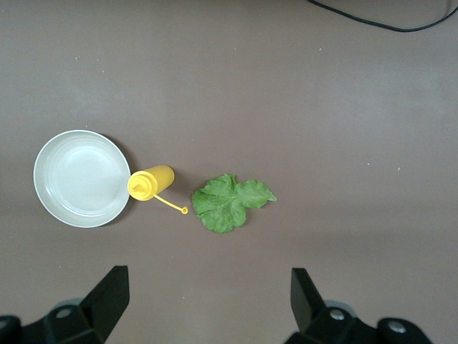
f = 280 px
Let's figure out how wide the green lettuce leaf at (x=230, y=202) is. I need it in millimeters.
140 millimeters.
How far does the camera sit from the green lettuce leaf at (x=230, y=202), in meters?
0.563 meters.
